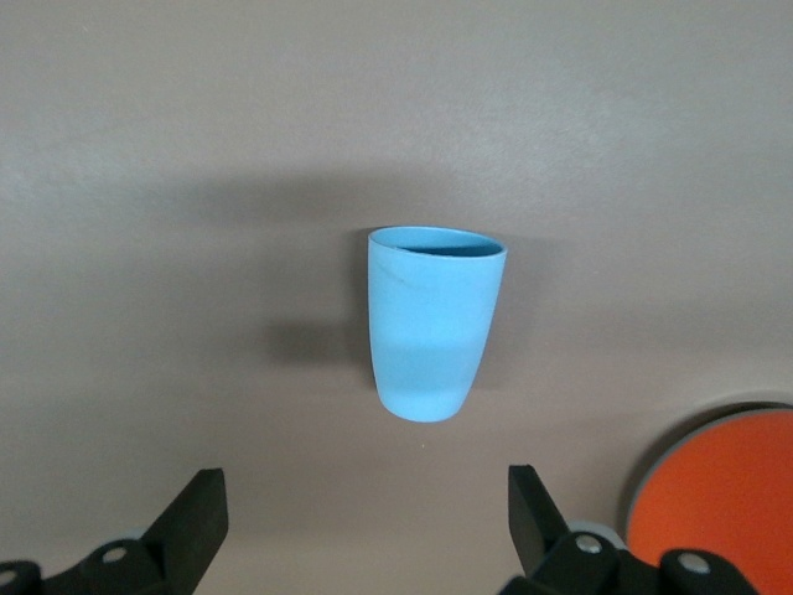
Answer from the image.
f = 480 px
how long is the small light-blue plastic cup actually, not in the image
(in inches) Round it. Say it as you would aloud. five inches
If I'm looking through this camera, how far away is the small light-blue plastic cup? (in inches) Round it. Say it as you would aloud. ten inches
What would you say the width of the small light-blue plastic cup is? (in inches) Round it. Say it as you would aloud. three inches
